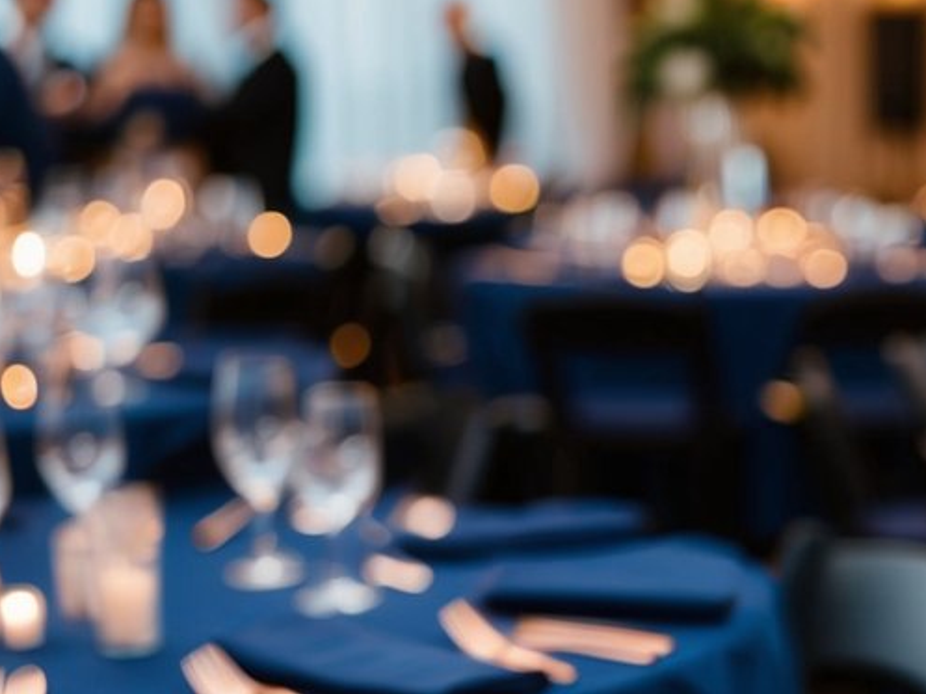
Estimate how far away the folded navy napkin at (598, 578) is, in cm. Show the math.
Endpoints: (482, 582), (746, 582)
Physical size ≈ 30.8 cm
Size in the image = 746 − 482 = 264 px
Focal length ≈ 2490 px
Depth = focal length × physical size ÷ size in the image = 2490 × 30.8 ÷ 264 = 290.5 cm
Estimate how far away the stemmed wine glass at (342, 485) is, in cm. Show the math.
Endpoints: (336, 381), (336, 615)
Physical size ≈ 27.7 cm
Size in the image = 615 − 381 = 234 px
Depth = focal length × physical size ÷ size in the image = 2490 × 27.7 ÷ 234 = 294.8 cm
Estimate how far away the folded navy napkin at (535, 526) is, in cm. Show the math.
Endpoints: (391, 529), (648, 529)
Physical size ≈ 33.8 cm
Size in the image = 648 − 391 = 257 px
Depth = focal length × physical size ÷ size in the image = 2490 × 33.8 ÷ 257 = 327.5 cm
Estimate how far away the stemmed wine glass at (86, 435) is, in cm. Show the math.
Endpoints: (76, 373), (83, 515)
Physical size ≈ 17.1 cm
Size in the image = √((83 − 76)² + (515 − 373)²) = 142 px
Depth = focal length × physical size ÷ size in the image = 2490 × 17.1 ÷ 142 = 299.9 cm
